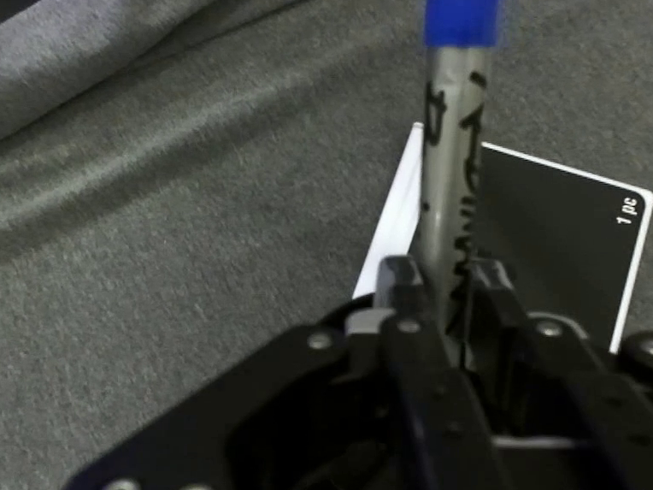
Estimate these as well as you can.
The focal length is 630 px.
camera-to-spot at [404, 331] distance (millimeters): 125
the spot at [480, 203] depth (from camera) (millimeters): 311
the spot at [550, 311] depth from viewpoint (millimeters): 297
measured depth of the spot at [154, 61] (millimeters): 355
